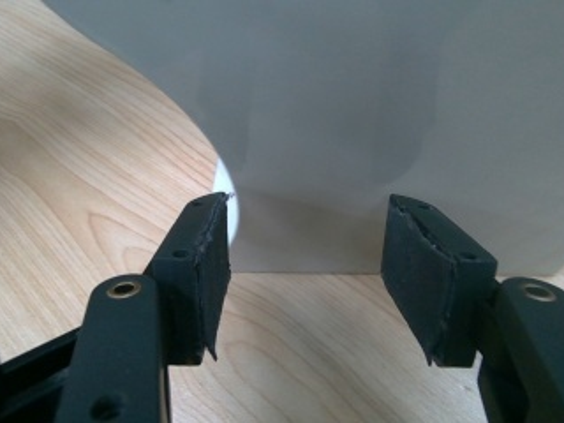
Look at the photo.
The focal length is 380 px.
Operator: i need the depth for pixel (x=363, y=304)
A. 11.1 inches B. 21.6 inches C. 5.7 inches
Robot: C
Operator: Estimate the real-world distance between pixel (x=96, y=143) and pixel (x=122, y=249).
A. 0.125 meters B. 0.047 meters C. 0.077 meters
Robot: C
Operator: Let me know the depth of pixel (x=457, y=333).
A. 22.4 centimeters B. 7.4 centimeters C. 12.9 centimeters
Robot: B
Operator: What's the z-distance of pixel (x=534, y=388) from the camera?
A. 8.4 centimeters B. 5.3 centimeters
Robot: B
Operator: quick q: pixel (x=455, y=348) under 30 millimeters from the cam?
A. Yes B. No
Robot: B
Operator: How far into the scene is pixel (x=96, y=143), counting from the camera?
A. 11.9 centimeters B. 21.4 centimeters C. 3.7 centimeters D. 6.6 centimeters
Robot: B
